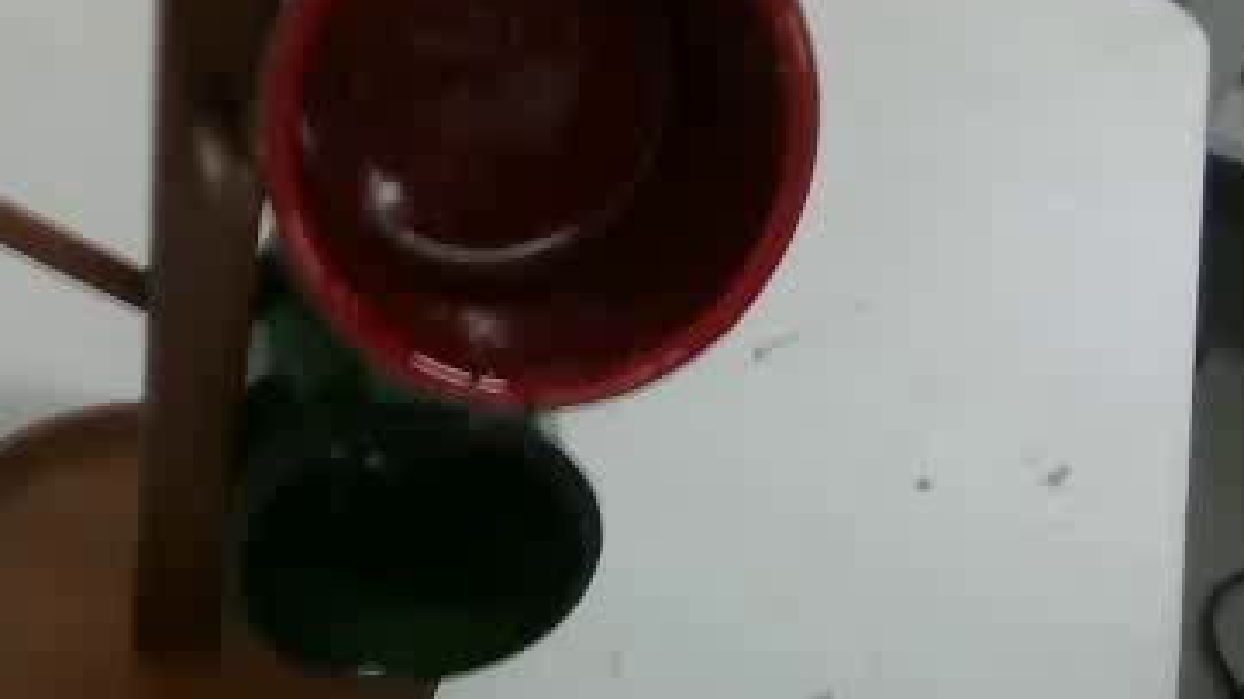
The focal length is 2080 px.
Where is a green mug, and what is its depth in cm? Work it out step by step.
Location: (422, 521)
Edge pixels: (246, 432), (552, 626)
Size in pixels = √((552 - 246)² + (626 - 432)²) = 362 px
Physical size ≈ 8.8 cm
Depth = focal length × physical size / size in pixels = 2080 × 8.8 / 362 = 50.6 cm
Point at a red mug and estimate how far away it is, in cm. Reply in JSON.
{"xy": [542, 105], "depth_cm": 42.8}
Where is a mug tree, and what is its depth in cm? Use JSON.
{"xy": [208, 211], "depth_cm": 42.6}
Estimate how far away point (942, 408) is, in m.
0.686
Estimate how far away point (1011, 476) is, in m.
0.672
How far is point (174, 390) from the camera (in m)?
0.469
